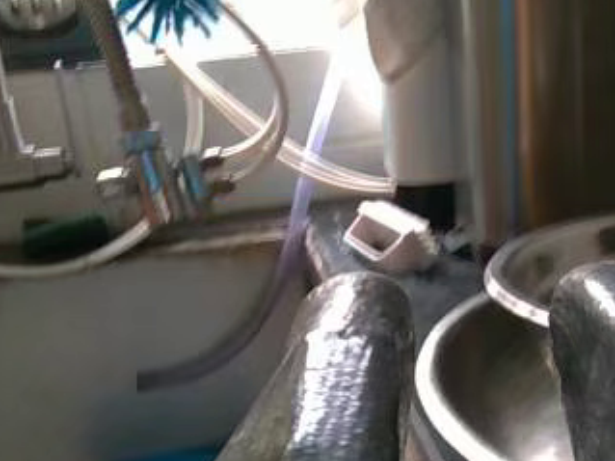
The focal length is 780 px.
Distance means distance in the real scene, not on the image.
Input: Judging from the image, how far is the spot at pixel 542,448 from the spot at pixel 33,110?
Output: approx 18.9 inches
Input: Which of the two, the spot at pixel 20,99 or the spot at pixel 427,0, is further from the camera?
Output: Farther: the spot at pixel 20,99
Input: Could you check if the spot at pixel 33,110 is closer to the camera than 10 inches? (Y/N)
Output: N
